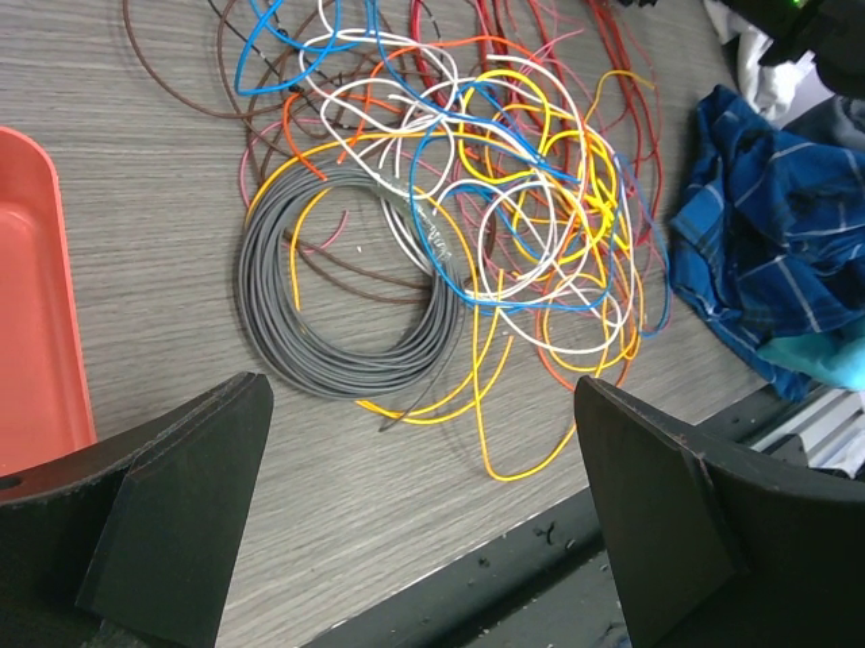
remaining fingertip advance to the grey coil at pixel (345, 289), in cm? 10.5
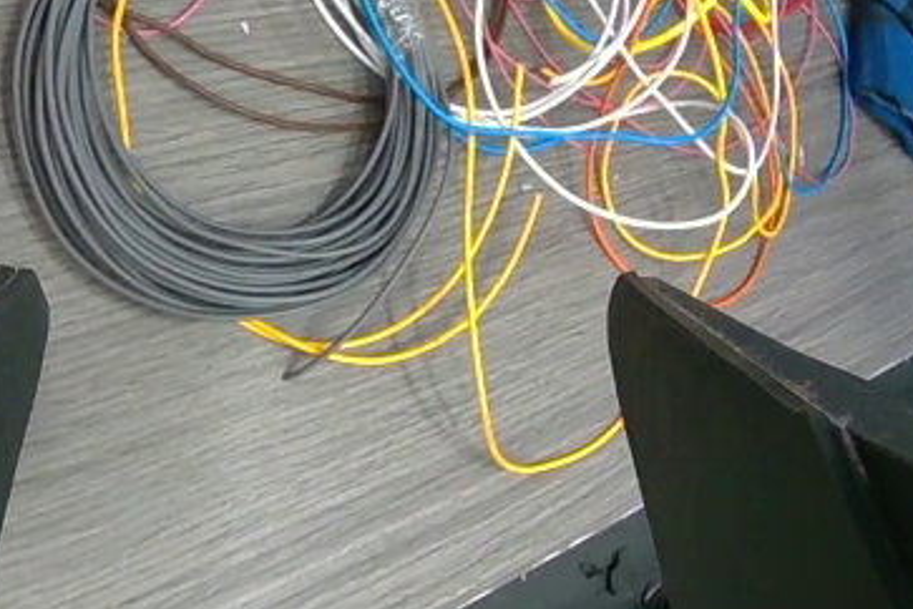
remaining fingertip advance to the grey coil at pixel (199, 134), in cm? 9.2
